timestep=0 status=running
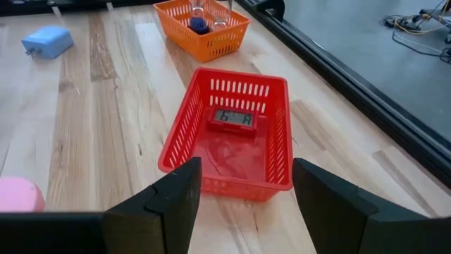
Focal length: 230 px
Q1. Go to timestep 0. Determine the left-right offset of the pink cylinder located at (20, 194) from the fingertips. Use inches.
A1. 4.8 inches left

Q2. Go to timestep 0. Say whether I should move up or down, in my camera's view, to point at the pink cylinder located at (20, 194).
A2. Down

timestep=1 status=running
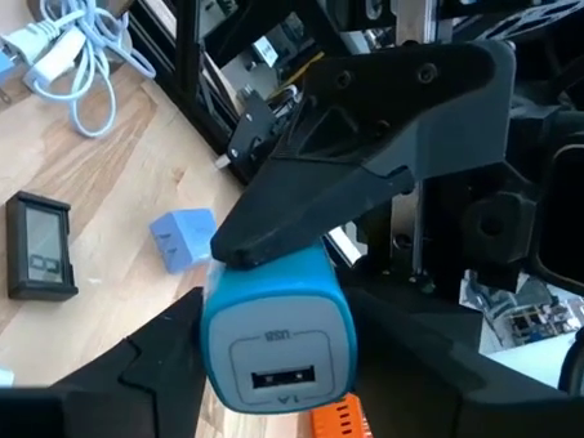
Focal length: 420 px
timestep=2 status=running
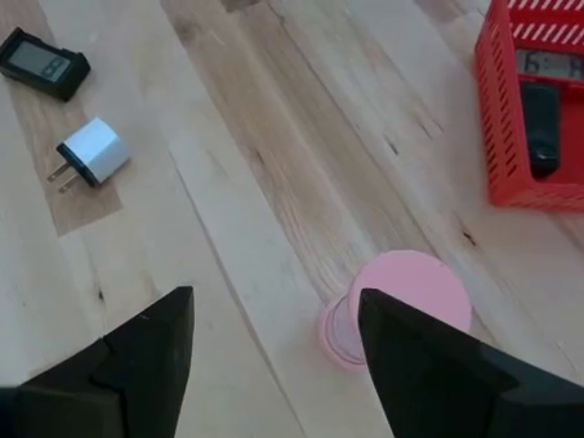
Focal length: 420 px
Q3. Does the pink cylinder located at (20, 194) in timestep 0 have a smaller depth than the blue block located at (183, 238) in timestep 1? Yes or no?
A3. Yes

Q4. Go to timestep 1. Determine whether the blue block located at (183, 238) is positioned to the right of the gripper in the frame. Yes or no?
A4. No

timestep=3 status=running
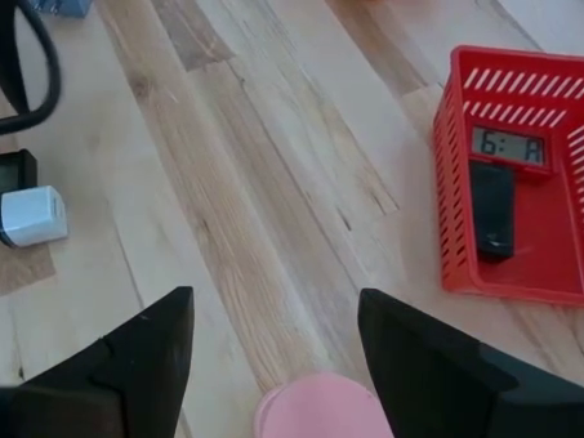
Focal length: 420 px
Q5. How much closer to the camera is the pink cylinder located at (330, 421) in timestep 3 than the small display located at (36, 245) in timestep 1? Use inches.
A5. 4.1 inches

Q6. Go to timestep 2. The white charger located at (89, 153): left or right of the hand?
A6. Left

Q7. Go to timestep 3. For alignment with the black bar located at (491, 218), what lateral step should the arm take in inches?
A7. 5.6 inches right

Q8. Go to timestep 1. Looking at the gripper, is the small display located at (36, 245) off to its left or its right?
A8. Left

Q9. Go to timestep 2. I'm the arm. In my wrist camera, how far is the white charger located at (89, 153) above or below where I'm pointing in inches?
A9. 0.4 inches up

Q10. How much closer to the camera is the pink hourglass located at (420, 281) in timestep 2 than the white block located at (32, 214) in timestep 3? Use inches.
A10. 3.5 inches

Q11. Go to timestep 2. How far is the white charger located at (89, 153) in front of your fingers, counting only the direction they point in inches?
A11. 6.5 inches

